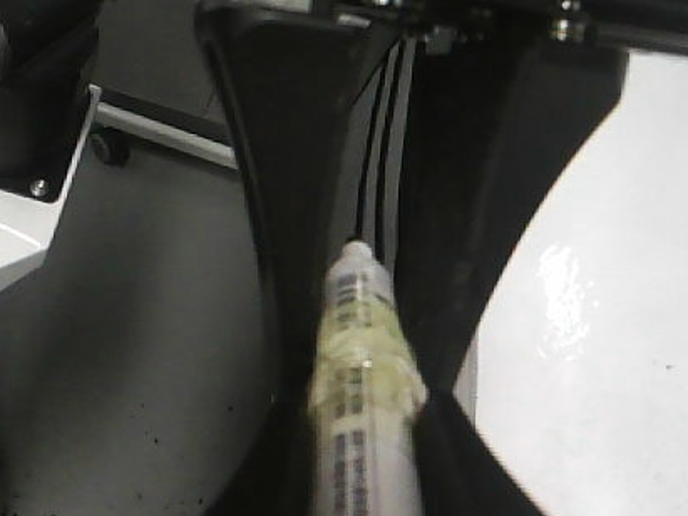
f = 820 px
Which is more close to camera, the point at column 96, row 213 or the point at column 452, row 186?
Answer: The point at column 452, row 186.
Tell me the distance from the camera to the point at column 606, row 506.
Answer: Approx. 335mm.
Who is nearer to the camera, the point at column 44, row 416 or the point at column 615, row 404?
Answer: The point at column 615, row 404.
